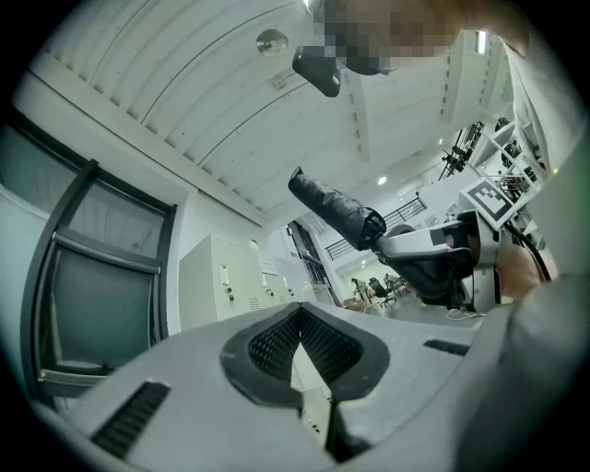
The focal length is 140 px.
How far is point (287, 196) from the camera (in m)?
2.116
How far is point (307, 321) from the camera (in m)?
0.086
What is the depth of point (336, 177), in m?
2.000
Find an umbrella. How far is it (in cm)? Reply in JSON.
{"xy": [337, 206], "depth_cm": 21.5}
